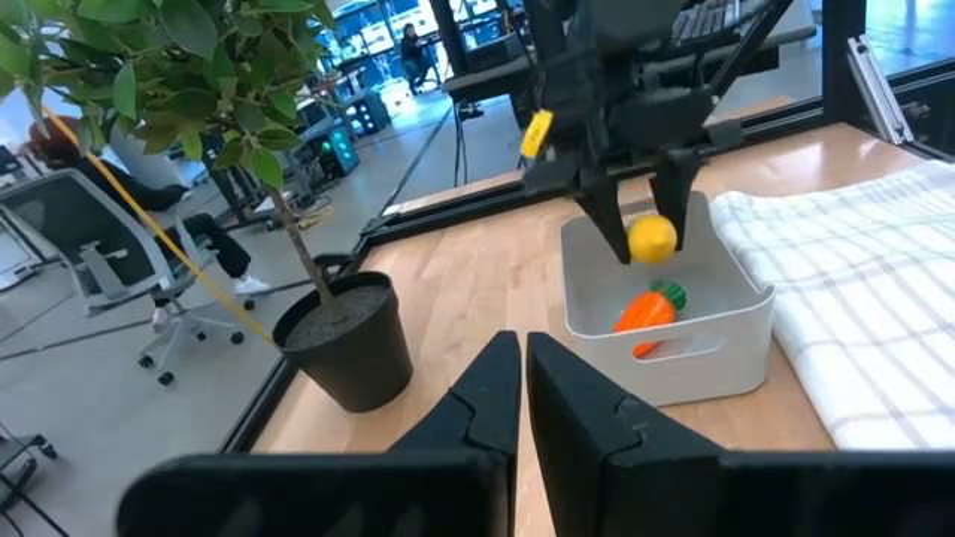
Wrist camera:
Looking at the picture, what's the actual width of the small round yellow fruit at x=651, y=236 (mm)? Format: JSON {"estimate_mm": 38}
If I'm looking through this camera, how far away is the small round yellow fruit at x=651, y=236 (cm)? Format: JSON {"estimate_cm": 39.3}
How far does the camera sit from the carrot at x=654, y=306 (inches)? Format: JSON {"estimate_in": 15.8}
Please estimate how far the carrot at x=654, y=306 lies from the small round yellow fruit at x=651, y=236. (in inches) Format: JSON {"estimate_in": 2.3}
